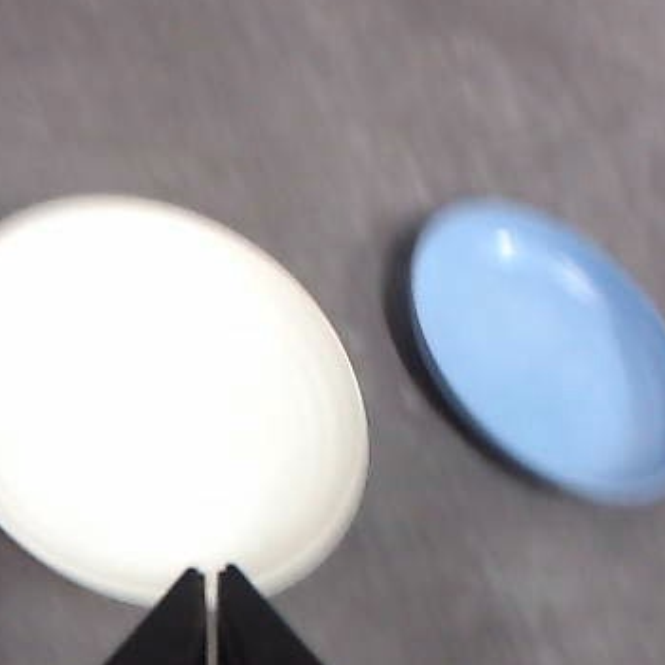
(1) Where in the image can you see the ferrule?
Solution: I don't see the ferrule anywhere in the frame.
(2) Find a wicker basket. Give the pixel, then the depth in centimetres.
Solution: I'd need a view that shows the wicker basket, and this one doesn't.
(3) Camera view: the white plate at (144,395) left or right of the gripper? Use a full sentence.
Solution: To center on the white plate at (144,395), the arm must translate left.
